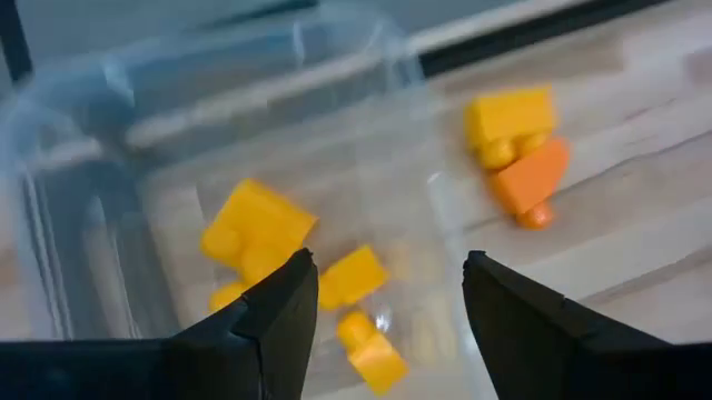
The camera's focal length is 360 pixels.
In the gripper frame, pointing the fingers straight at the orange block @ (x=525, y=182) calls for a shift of 0.122 m to the right and 0.027 m down.
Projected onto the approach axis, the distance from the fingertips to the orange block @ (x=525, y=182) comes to 0.179 m.
